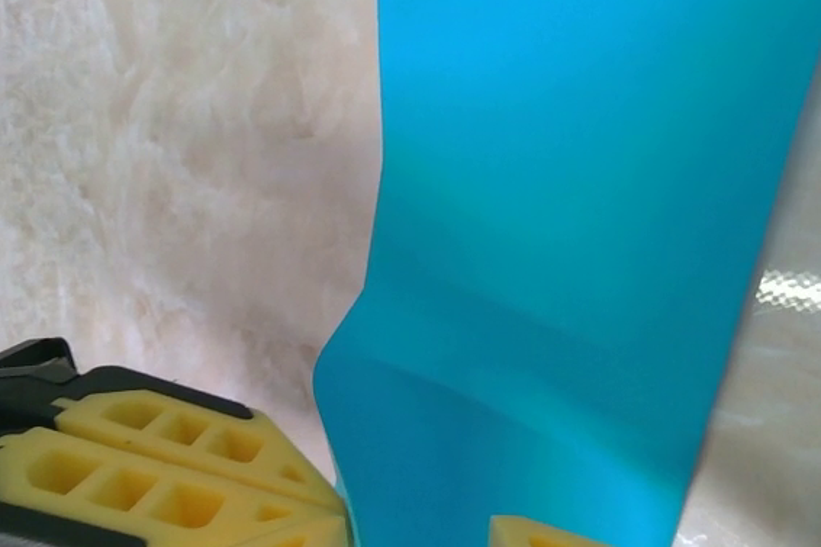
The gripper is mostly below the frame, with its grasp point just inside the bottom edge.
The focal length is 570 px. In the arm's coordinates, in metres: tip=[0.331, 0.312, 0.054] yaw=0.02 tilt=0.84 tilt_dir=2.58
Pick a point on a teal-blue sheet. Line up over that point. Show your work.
Teal-blue sheet: pixel (591, 125)
Going straight down, the gripper lands at: (548, 484)
Error right in the image ≈ 0.011 m
Error up in the image ≈ 0.074 m
Image right, in the arm's axes = (cos(yaw), sin(yaw)) = (cos(0.02), sin(0.02)) = (1.000, 0.020)
Image up, in the arm's axes = (-sin(yaw), cos(yaw)) = (-0.020, 1.000)
Move = error right * image right + error up * image up = 0.011 * (1.000, 0.020) + 0.074 * (-0.020, 1.000) = (0.010, 0.074) m
Goal = tip + move = (0.331, 0.312) + (0.010, 0.074) = (0.341, 0.386) m
Length of the move = sqrt(0.010^2 + 0.074^2) = 0.075 m
Lined up to begin with (within 0.02 m)? 0.075 >= 0.02, so no
